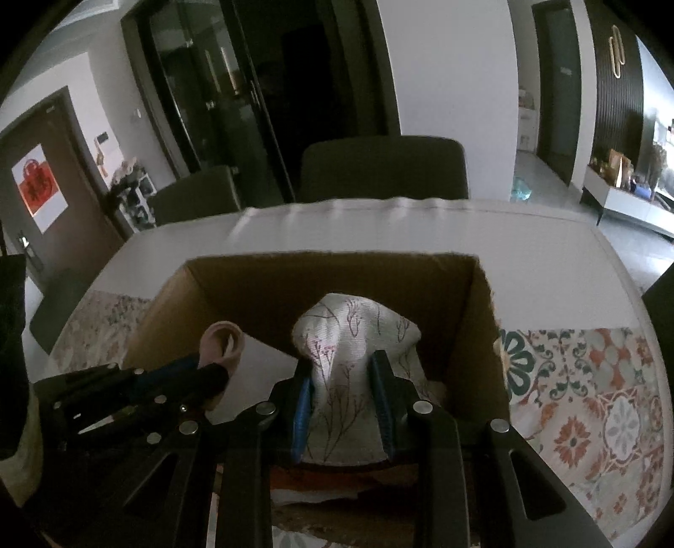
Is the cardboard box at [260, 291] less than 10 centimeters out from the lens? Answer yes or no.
No
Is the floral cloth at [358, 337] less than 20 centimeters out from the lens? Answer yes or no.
Yes
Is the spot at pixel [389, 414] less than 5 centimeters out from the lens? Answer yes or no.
No
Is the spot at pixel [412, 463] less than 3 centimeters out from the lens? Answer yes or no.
No
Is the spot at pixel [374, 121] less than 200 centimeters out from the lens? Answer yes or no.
Yes
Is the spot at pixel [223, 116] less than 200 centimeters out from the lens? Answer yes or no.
Yes
